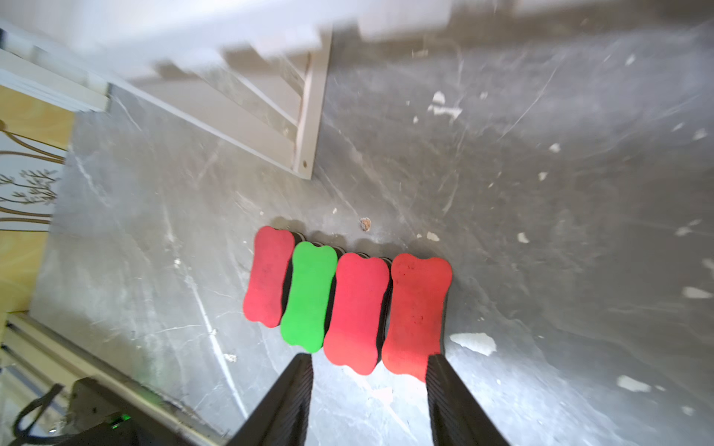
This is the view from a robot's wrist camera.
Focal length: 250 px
Q: Would the gripper still be short of the green eraser at [313, 259] after advancing 43 mm in the direction it points?
a: Yes
b: No
A: a
Q: Going 26 mm along the direction the fingers point: short of the red eraser at [420, 277] still?
a: No
b: Yes
A: b
Q: Where's the red eraser at [420, 277] relative to the claw, left or right?
a: left
b: right
A: b
